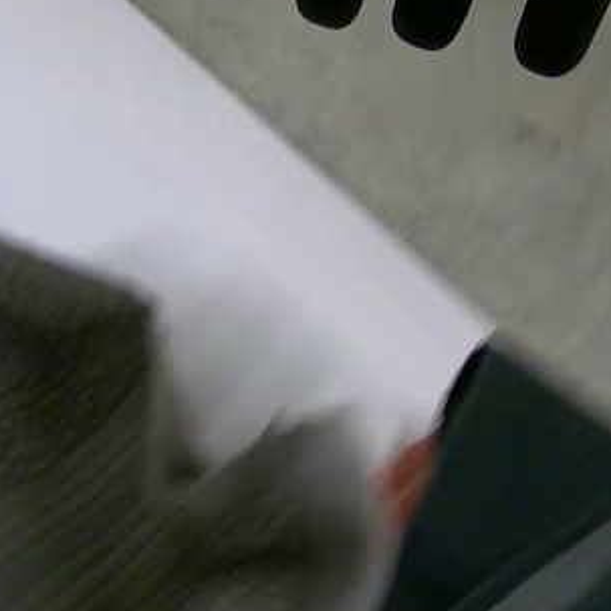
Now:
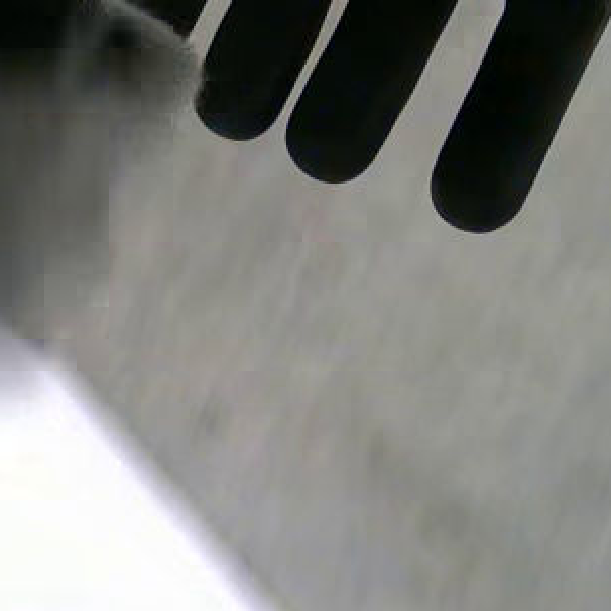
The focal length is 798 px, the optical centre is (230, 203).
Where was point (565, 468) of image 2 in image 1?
out of view
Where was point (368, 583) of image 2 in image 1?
[463, 122]
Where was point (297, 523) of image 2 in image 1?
[373, 62]
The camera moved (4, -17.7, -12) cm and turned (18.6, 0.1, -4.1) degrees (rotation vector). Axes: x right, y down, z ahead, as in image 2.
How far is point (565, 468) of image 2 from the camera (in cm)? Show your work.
Same point in image 1: out of view, so can't triangulate
Estimated depth ≈ 57.8 cm
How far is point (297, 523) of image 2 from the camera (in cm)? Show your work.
Same point in image 1: (373, 62)
Lens distortion: small
Without the rotation = (373, 62) rotated by (-18.6, -0.1, 4.1) degrees = (372, 334)
Shift in y = 334 − 523 = -189 px
Pixels from centre = 334 − 203 = 131 px
Depth = (focal length × move down − pixels from centre × move ahead) ÷ shift = (798 × (-17.7) − 131 × (-12)) ÷ (-189) = (-14124.6 − (-1572)) ÷ (-189) = -12552.6 ÷ (-189) = 66.4 cm
